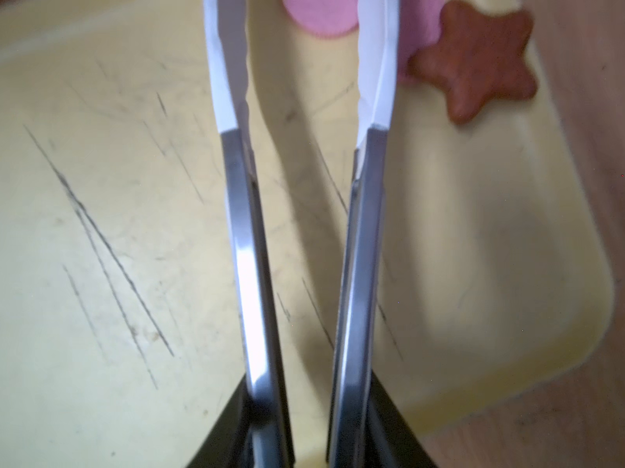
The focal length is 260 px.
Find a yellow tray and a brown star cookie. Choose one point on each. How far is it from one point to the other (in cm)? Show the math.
Yellow tray: pixel (45, 257), depth ≈ 11.6 cm
Brown star cookie: pixel (475, 65), depth ≈ 11.4 cm
Difference in the image plane ≈ 20.4 cm
Depth difference = 11.6 - 11.4 = 0.2 cm
Total distance = √(difference in the image plane² + depth difference²) = √(20.4² + 0.2²) = 20.4 cm
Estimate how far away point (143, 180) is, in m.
0.12
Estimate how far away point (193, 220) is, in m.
0.12
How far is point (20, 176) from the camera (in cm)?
11.5
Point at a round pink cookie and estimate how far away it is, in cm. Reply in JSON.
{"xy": [327, 18], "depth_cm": 12.0}
